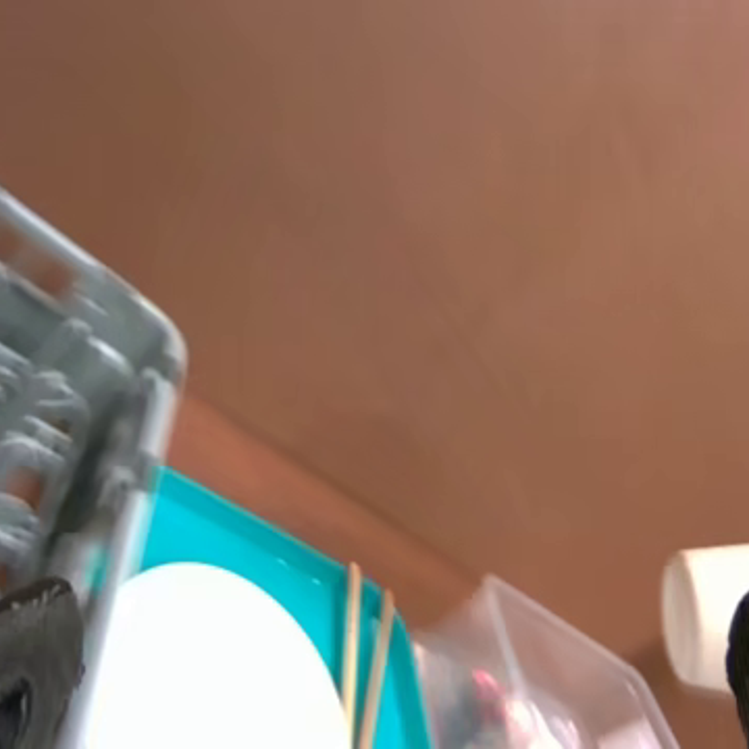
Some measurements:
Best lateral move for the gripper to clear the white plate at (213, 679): right.
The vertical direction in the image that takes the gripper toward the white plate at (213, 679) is down.
